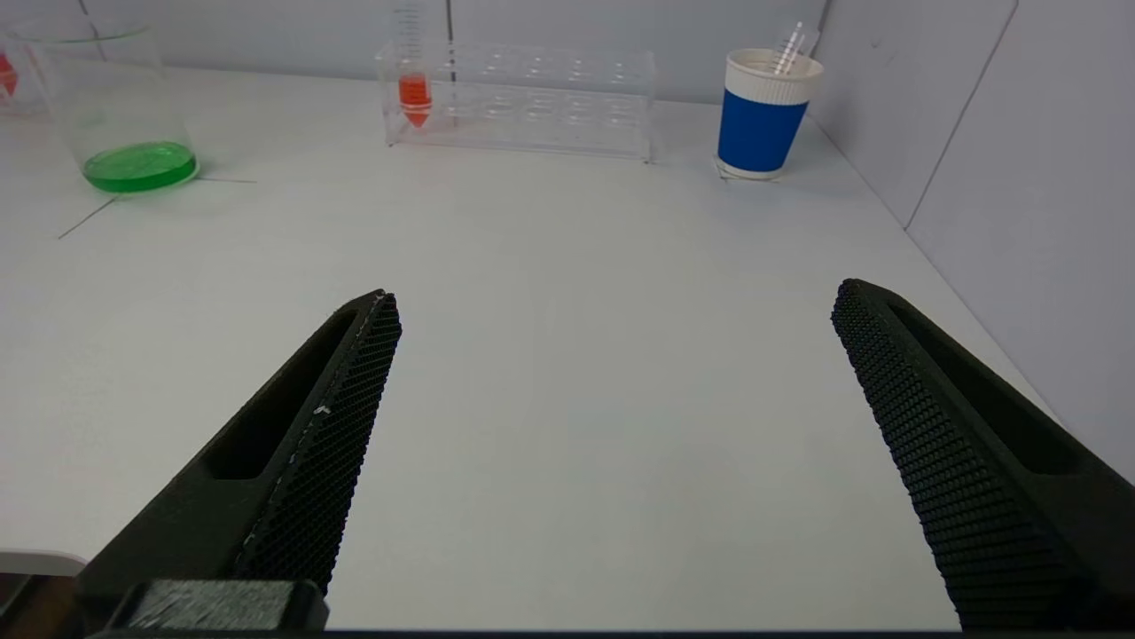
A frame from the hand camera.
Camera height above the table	213 millimeters
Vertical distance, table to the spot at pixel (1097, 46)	152 millimeters
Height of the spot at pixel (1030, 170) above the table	87 millimeters
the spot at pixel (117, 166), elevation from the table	21 millimeters
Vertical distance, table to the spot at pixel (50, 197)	0 millimeters
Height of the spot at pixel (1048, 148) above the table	102 millimeters
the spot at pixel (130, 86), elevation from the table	73 millimeters
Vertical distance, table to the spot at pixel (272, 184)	0 millimeters
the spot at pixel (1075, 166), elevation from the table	102 millimeters
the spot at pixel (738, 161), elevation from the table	15 millimeters
